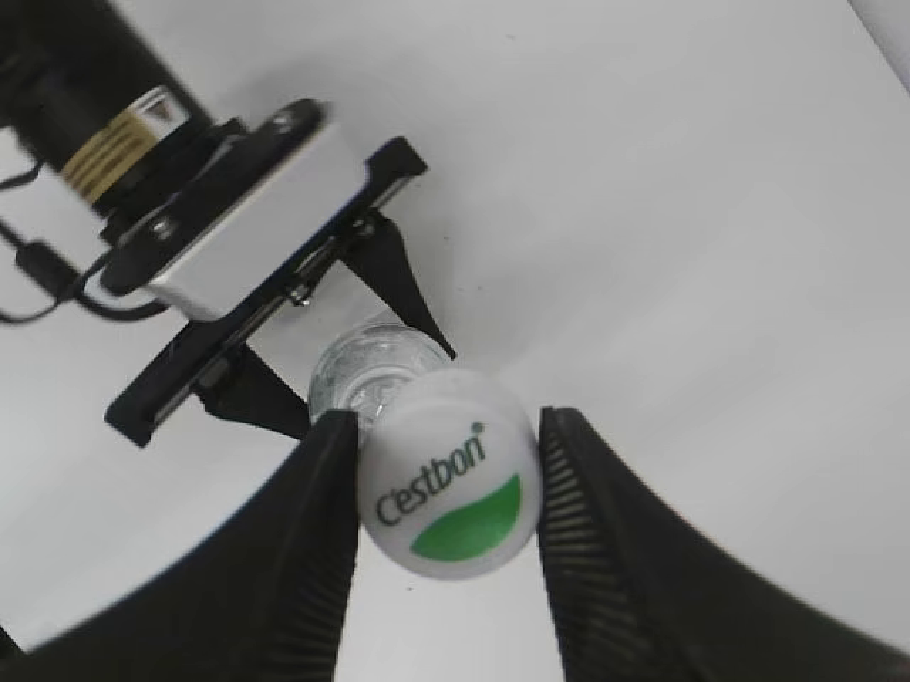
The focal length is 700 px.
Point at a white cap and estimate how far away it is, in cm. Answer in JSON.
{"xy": [450, 482], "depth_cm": 10.5}
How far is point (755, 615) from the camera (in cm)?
6.4
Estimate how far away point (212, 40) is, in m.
0.359
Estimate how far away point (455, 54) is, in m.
0.372
